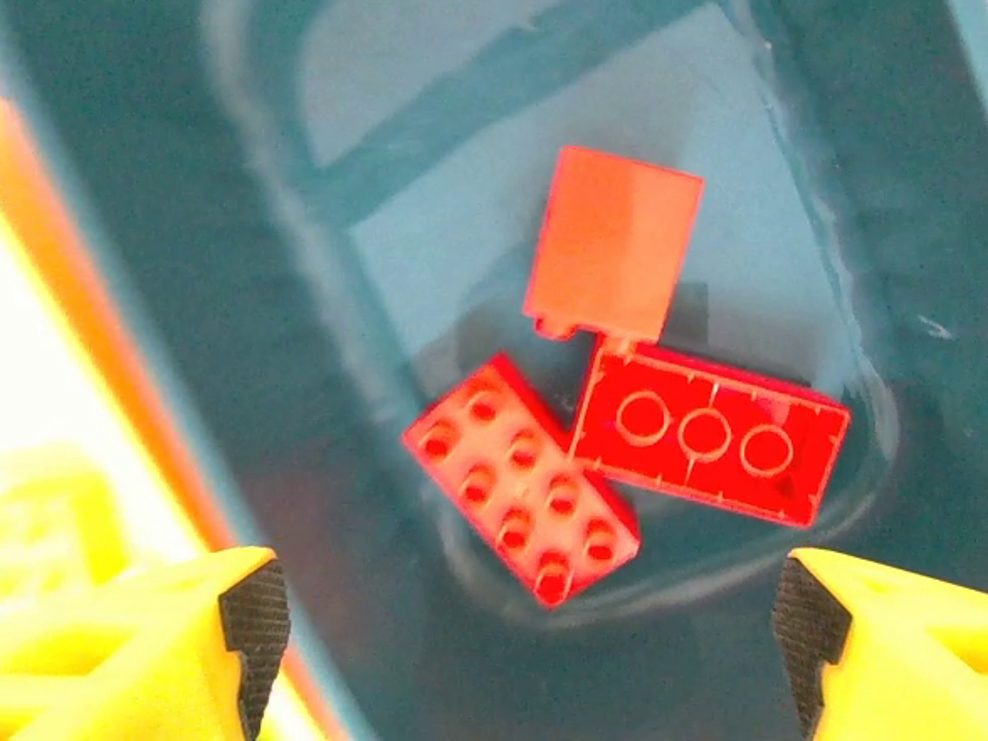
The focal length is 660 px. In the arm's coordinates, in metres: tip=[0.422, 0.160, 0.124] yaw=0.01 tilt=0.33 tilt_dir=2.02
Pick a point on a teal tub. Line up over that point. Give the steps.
Teal tub: pixel (926, 271)
Going straight down, the gripper lands at: (574, 421)
Offset right in the image: about 0.078 m
Offset up in the image: about 0.039 m
Image right, in the arm's axes = (cos(yaw), sin(yaw)) = (cos(0.01), sin(0.01)) = (1.000, 0.010)
Image up, in the arm's axes = (-sin(yaw), cos(yaw)) = (-0.010, 1.000)
Move = offset right * image right + offset up * image up = 0.078 * (1.000, 0.010) + 0.039 * (-0.010, 1.000) = (0.078, 0.040) m
Goal = tip + move = (0.422, 0.160) + (0.078, 0.040) = (0.500, 0.200) m
Length of the move = sqrt(0.078^2 + 0.040^2) = 0.088 m
Lined up to begin with (within 0.02 m)? 0.088 >= 0.02, so no
